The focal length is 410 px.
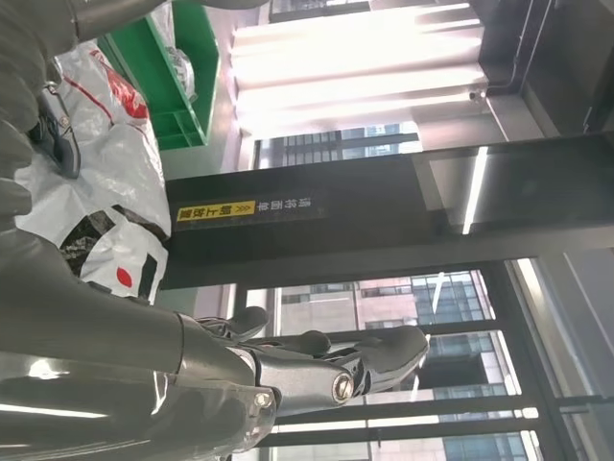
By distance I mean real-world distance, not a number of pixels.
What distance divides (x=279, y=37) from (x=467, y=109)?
170.7 cm

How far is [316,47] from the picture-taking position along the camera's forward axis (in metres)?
3.456

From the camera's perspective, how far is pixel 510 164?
0.460 m

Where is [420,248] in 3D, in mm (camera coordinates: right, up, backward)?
(115, -18, -414)

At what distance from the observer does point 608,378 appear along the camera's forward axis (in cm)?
243.7

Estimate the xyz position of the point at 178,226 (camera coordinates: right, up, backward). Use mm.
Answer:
(-144, 5, -467)

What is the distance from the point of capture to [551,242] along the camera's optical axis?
0.407m

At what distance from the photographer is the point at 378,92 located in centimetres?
365.6

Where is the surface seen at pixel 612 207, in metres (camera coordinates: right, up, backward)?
(0.304, 0.022, -0.401)

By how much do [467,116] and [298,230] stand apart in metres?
3.483

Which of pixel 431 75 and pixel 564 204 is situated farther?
pixel 431 75

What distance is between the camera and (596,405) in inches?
98.40

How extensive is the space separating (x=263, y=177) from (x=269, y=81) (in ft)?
11.329

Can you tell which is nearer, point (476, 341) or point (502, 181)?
point (502, 181)

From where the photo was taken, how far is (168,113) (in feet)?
2.181

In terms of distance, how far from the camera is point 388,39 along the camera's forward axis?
3.346 metres

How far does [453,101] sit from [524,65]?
589 millimetres

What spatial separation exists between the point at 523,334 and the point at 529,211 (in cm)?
282.8

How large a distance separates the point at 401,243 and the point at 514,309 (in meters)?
2.953

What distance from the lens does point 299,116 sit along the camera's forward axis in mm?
3861

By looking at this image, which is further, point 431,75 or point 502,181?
point 431,75
